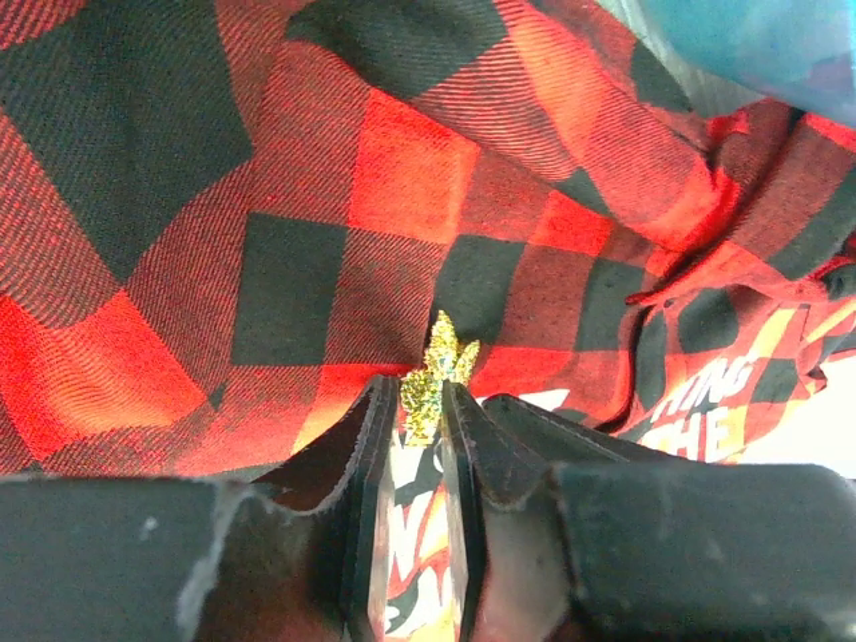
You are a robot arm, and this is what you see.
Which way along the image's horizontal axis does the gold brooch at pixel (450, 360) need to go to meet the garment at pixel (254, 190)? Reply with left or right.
left

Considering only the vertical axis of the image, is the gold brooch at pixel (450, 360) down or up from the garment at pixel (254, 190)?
down

